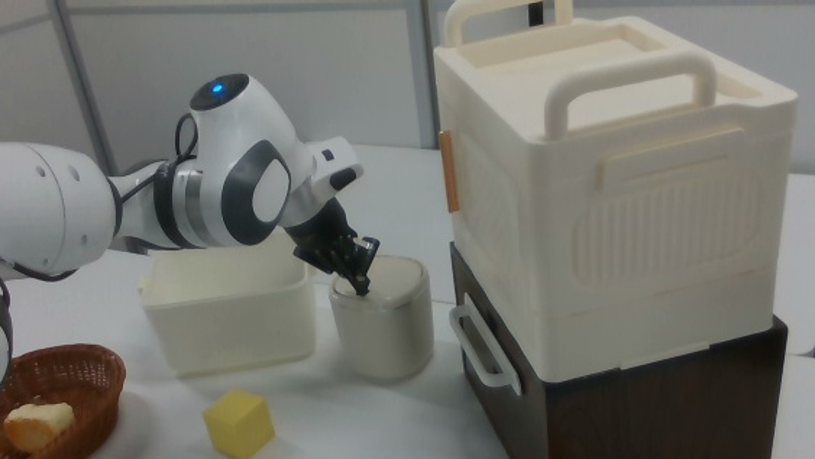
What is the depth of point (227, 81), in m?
0.92
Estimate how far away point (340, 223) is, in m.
1.07
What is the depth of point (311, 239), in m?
1.06
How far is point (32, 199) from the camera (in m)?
0.67
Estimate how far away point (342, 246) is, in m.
1.10
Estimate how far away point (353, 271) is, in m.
1.14
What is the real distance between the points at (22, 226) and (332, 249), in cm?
48.1
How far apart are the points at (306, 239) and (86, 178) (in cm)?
37.5
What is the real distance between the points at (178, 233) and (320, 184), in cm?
17.5
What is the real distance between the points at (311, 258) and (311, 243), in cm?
8.7
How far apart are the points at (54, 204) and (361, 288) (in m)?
0.54
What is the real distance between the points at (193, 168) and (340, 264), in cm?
26.4
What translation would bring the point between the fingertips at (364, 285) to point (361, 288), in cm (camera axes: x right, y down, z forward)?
-0.3, 0.5, -1.5
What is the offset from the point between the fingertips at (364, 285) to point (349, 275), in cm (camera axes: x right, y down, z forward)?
-1.7, -1.1, -3.9
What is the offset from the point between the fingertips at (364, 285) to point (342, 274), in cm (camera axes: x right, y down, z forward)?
-2.7, -1.3, -3.5
